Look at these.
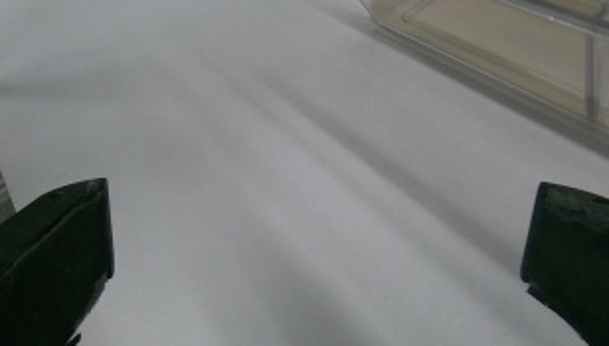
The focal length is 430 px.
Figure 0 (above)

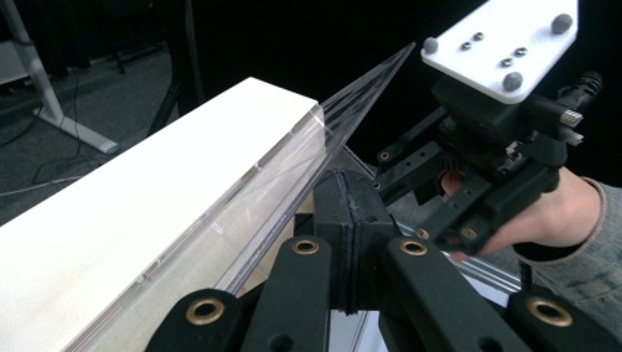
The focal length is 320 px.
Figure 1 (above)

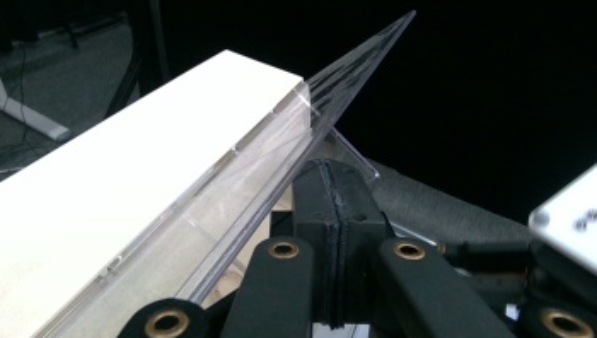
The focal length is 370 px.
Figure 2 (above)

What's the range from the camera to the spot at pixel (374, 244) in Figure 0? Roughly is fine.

~0.18m

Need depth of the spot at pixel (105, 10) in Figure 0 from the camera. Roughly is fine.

~0.34m

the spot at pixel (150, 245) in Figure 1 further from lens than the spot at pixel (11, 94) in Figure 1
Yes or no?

No

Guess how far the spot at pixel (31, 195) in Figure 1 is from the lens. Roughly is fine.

~1.26m

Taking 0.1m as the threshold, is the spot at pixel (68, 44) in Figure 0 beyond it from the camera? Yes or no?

Yes

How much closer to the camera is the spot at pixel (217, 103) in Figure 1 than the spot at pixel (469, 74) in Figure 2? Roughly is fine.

0.85m

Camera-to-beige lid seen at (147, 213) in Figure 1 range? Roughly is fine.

~0.15m

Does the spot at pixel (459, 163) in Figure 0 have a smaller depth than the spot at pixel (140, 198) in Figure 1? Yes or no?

No

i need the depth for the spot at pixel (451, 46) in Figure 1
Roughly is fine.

~0.16m

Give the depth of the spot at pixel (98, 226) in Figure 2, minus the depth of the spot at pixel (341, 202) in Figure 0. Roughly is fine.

-0.05m

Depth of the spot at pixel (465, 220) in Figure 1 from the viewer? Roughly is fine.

~0.17m

